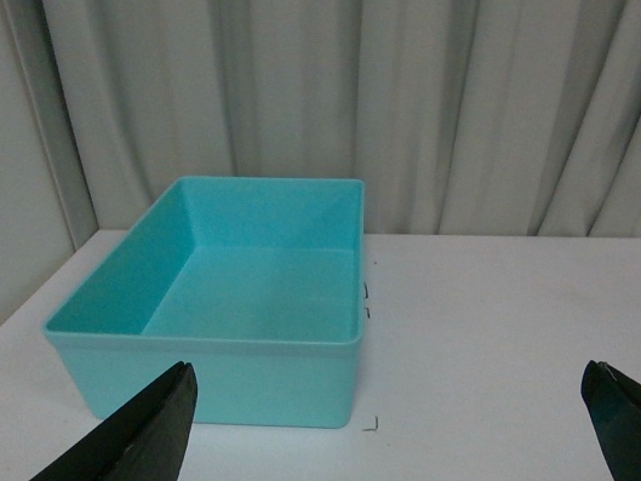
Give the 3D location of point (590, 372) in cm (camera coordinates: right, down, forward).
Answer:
(5.5, 2.7, 9.4)

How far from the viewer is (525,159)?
1.990 ft

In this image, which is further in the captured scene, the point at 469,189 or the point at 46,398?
the point at 469,189

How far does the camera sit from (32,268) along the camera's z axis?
57.8 cm

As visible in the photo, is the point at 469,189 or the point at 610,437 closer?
the point at 610,437

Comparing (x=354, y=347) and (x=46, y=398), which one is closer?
(x=354, y=347)

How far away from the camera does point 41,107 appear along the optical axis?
582 millimetres

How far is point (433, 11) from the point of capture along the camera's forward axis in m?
0.529

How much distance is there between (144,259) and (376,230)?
30.9 centimetres

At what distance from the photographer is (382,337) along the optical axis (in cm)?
49.9

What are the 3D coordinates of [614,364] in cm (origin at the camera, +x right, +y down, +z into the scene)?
(29.6, 12.4, 46.6)

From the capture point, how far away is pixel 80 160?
65.0 centimetres

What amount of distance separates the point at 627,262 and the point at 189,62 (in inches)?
24.79

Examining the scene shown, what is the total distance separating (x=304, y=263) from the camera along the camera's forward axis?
634mm

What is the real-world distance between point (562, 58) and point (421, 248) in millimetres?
290

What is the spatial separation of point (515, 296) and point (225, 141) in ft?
1.327

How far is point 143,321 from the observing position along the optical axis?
508 mm

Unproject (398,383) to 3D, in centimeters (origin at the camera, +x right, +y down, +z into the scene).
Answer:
(7.2, 13.3, 44.2)

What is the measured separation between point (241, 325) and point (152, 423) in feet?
1.459

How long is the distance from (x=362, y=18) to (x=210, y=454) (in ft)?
1.505

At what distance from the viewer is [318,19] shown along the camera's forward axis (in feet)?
1.807

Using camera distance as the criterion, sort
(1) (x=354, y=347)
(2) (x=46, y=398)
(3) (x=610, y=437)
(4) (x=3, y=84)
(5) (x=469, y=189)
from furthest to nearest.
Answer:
(5) (x=469, y=189)
(4) (x=3, y=84)
(2) (x=46, y=398)
(1) (x=354, y=347)
(3) (x=610, y=437)

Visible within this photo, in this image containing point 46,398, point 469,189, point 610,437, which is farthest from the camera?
point 469,189
